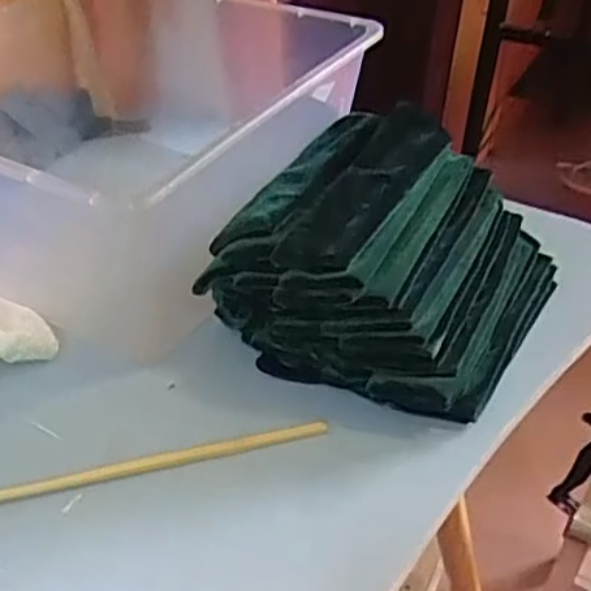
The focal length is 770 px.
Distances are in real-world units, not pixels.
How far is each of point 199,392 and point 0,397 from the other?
124 mm

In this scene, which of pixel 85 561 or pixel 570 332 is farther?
pixel 570 332

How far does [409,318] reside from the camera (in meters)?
0.437

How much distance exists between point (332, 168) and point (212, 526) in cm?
23.2

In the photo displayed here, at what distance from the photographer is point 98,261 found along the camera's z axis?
19.84 inches

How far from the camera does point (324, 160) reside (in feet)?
1.651

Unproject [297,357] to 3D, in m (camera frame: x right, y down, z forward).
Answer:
(0.001, 0.039, 0.479)

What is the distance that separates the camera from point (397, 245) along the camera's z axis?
45.4 centimetres

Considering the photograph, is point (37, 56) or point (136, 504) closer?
point (136, 504)

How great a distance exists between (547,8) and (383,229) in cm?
123.4

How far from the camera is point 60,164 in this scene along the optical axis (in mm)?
690

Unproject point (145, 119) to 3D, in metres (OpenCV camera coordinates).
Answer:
(-0.149, -0.175, 0.750)

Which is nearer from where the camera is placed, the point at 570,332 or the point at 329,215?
the point at 329,215

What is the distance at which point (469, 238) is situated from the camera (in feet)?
1.641

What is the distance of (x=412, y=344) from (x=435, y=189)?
115 mm

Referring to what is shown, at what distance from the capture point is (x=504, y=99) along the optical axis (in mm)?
1697

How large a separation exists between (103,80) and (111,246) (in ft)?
0.973

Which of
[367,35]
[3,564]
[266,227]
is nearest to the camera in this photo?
[3,564]

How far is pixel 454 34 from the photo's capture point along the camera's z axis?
1776mm

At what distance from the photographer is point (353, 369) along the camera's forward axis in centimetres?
47.0

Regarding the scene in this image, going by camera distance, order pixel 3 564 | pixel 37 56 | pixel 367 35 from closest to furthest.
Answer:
pixel 3 564, pixel 367 35, pixel 37 56

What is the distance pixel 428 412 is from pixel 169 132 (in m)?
0.383

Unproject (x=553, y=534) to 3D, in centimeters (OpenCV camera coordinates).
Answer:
(36.3, 33.9, 113.1)
